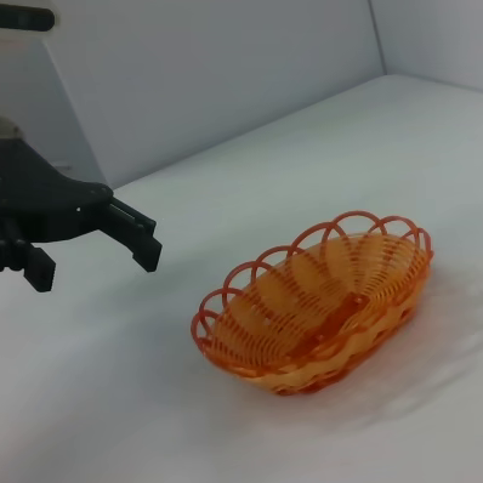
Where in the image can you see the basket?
320,312

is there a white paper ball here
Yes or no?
no

